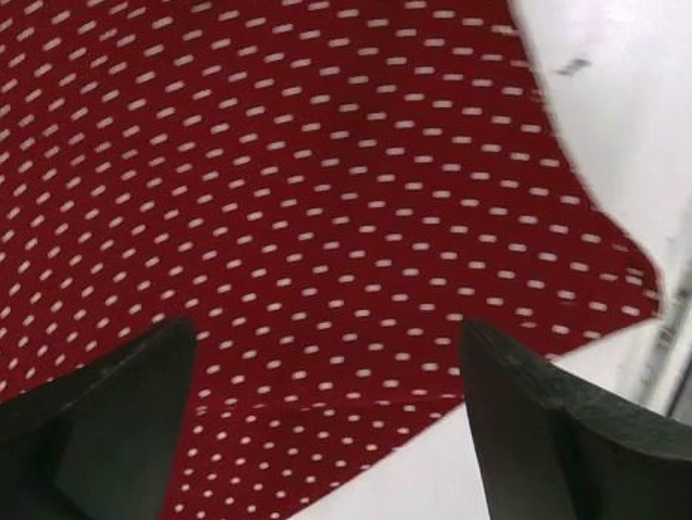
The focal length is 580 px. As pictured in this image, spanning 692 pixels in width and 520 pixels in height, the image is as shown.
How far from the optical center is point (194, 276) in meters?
0.257

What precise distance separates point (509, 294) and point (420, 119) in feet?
0.281

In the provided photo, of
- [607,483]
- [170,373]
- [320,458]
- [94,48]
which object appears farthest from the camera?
[320,458]

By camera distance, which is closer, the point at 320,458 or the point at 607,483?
the point at 607,483

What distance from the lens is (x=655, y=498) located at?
2.22 inches

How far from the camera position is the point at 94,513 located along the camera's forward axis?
0.093 meters

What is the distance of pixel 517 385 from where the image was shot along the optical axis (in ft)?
0.329

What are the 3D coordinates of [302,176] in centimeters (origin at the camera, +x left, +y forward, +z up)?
(1.9, 25.2, 3.7)

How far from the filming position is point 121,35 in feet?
0.766

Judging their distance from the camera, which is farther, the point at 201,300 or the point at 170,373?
the point at 201,300

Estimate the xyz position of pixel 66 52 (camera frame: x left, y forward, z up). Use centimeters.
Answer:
(11.4, 23.4, 8.4)

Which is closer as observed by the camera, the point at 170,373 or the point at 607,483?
the point at 607,483

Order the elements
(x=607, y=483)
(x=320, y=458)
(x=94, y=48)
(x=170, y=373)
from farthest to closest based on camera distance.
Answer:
(x=320, y=458) > (x=94, y=48) > (x=170, y=373) > (x=607, y=483)

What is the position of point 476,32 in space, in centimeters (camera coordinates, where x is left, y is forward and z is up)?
(-5.3, 23.6, 9.3)

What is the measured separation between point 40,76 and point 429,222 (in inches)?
6.80

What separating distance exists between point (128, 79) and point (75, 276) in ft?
0.289

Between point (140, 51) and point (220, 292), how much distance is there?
0.347 ft

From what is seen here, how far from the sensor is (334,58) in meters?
0.239

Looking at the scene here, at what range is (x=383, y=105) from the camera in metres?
0.245

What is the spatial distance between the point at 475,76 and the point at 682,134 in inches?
3.86

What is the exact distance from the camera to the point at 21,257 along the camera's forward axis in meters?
0.251

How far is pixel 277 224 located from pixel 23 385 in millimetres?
137

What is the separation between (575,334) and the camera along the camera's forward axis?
25.9cm
